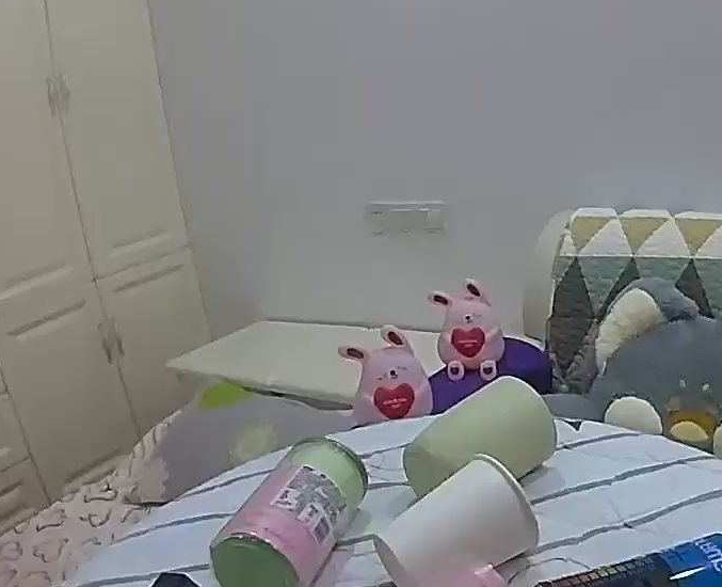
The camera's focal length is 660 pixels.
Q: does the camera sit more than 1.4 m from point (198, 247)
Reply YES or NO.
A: YES
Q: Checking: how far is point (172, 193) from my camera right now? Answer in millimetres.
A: 2253 mm
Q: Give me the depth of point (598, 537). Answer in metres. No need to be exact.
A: 0.40 m
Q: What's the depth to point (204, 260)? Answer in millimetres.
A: 2290 mm
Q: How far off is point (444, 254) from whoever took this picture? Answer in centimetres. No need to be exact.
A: 162 cm
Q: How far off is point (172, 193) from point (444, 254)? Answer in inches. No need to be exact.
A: 44 in
